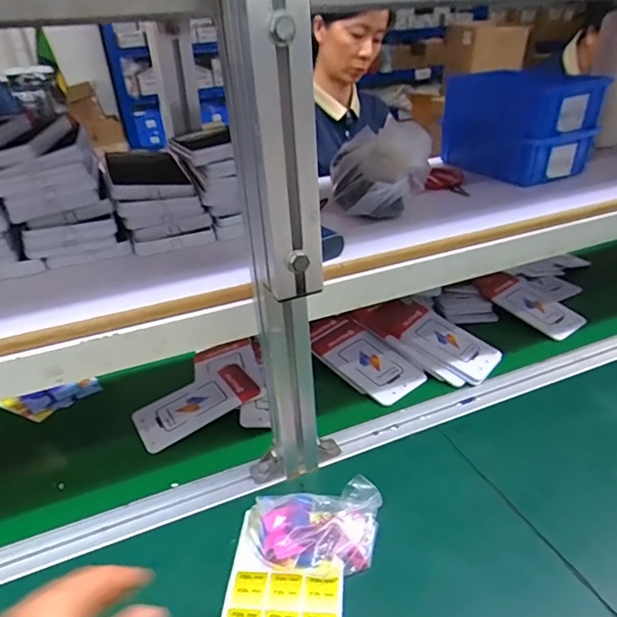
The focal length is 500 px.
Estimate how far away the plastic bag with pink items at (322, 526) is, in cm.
49.3
